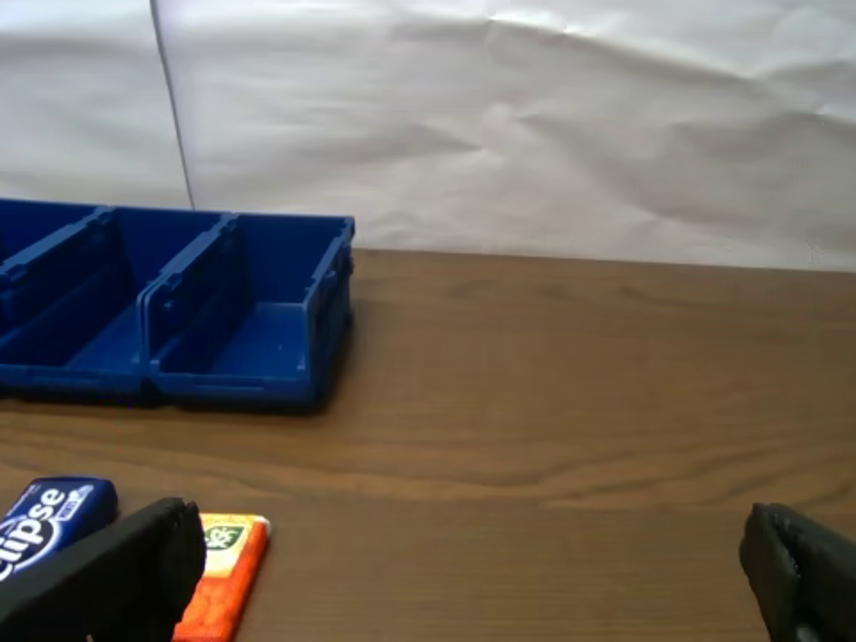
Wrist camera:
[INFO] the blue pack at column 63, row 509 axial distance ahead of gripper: 12.1 centimeters
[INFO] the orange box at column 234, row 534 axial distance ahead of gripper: 12.0 centimeters
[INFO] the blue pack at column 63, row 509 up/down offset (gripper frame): down 12.9 centimeters
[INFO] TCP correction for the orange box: left 11.8 centimeters, down 14.3 centimeters
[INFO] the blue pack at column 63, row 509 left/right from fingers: left 19.6 centimeters
